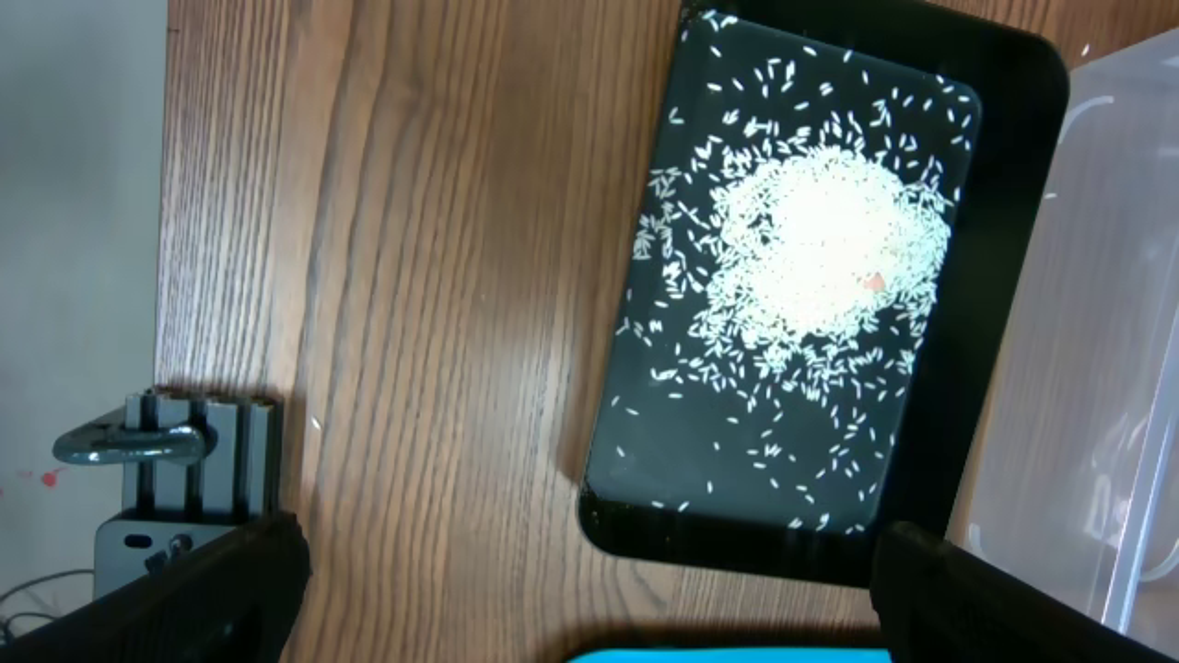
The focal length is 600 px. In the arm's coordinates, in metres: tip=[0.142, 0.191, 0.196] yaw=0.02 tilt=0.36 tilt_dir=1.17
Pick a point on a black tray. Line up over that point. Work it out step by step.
Black tray: at (682, 505)
Spot straight below the gripper: (525, 349)
Gap right in the picture ≈ 0.081 m
Gap up in the picture ≈ -0.084 m
Picture right, in the arm's axes = (cos(yaw), sin(yaw)) = (cos(0.02), sin(0.02)) = (1.000, 0.020)
Picture up, in the arm's axes = (-sin(yaw), cos(yaw)) = (-0.020, 1.000)
Move = gap right · picture right + gap up · picture up = 0.081 · (1.000, 0.020) + (-0.084) · (-0.020, 1.000) = (0.083, -0.082) m
Goal = tip + move = (0.142, 0.191) + (0.083, -0.082) = (0.225, 0.109) m
Length of the move = √(0.083² + (-0.082)²) = 0.117 m
Already lined up (within 0.02 m)? 0.117 ≥ 0.02, so no
